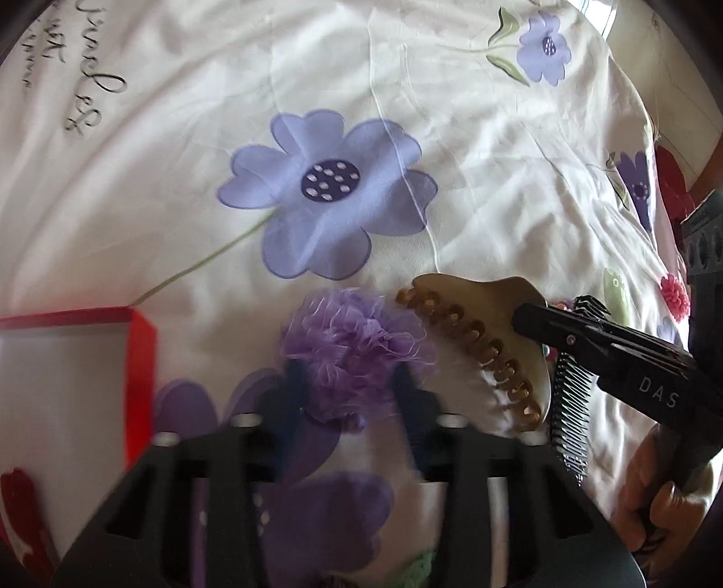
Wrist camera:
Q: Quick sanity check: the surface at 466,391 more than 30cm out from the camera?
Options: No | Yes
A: No
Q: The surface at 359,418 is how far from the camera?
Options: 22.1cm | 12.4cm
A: 12.4cm
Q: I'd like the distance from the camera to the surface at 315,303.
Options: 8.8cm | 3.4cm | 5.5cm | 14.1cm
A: 14.1cm
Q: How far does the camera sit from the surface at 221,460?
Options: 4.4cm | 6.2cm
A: 6.2cm
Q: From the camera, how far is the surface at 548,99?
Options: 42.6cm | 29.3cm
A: 29.3cm
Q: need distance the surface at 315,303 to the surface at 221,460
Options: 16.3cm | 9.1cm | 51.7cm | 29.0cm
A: 9.1cm
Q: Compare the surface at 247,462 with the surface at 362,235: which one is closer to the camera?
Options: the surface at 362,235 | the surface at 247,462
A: the surface at 247,462
